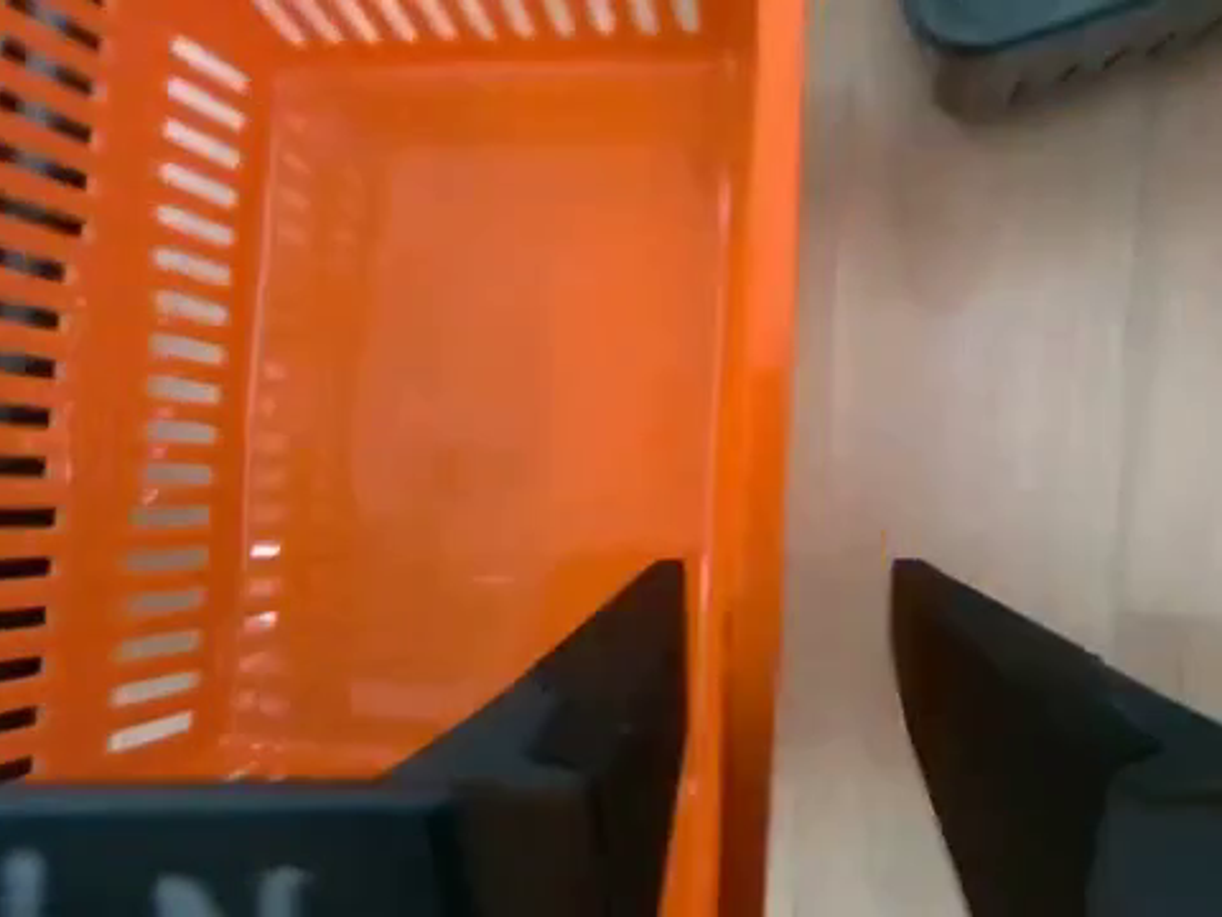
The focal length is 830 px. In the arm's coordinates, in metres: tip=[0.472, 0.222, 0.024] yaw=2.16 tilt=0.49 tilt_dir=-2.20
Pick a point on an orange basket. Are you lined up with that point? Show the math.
Orange basket: at (352, 250)
Spot straight below the gripper: (797, 601)
Offset right in the image ≈ -0.080 m
Offset up in the image ≈ 0.058 m
Image right, in the arm's axes = (cos(yaw), sin(yaw)) = (cos(2.16), sin(2.16)) = (-0.556, 0.831)
Image up, in the arm's axes = (-sin(yaw), cos(yaw)) = (-0.831, -0.556)
Move = offset right × image right + offset up × image up = -0.080 × (-0.556, 0.831) + 0.058 × (-0.831, -0.556) = (-0.004, -0.099) m
New position = tip + move = (0.472, 0.222) + (-0.004, -0.099) = (0.468, 0.123) m
Length of the move = √((-0.004)² + (-0.099)²) = 0.099 m
Lined up (within 0.02 m)? 0.099 ≥ 0.02, so no
